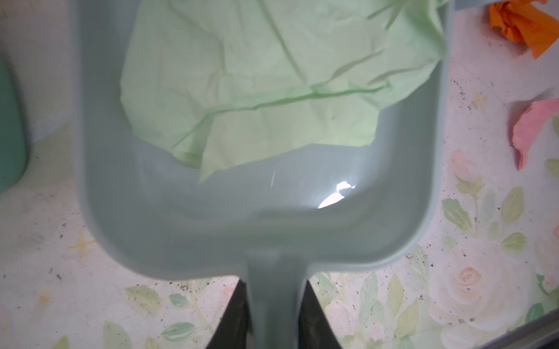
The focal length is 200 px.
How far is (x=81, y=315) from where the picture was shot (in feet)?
0.743

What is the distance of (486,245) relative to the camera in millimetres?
284

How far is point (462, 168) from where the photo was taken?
0.284 meters

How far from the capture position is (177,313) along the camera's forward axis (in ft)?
0.779

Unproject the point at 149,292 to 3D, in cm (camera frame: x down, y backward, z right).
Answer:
(12.6, -23.5, -14.9)

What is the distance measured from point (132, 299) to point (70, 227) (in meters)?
0.104

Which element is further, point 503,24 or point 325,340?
point 503,24

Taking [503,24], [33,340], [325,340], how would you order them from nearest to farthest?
[325,340] → [33,340] → [503,24]

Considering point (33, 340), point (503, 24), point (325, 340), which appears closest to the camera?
point (325, 340)

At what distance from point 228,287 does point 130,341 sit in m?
0.120

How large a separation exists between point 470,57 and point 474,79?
31 mm

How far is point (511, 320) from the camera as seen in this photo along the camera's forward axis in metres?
0.285

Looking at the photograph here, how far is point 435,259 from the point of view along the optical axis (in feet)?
0.904

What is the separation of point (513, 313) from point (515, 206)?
5.12 inches

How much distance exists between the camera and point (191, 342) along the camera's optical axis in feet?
0.782

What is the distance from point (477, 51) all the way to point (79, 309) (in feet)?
1.941

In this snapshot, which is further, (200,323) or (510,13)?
(510,13)

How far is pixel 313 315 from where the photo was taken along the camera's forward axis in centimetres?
7.2

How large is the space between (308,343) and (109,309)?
10.86 inches

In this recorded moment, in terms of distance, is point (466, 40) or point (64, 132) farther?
point (466, 40)

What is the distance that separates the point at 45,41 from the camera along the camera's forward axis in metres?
0.230

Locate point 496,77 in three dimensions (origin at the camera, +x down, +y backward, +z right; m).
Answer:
(-0.129, -0.294, 0.307)

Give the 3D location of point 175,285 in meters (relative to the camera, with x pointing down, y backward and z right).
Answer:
(0.120, -0.238, -0.121)
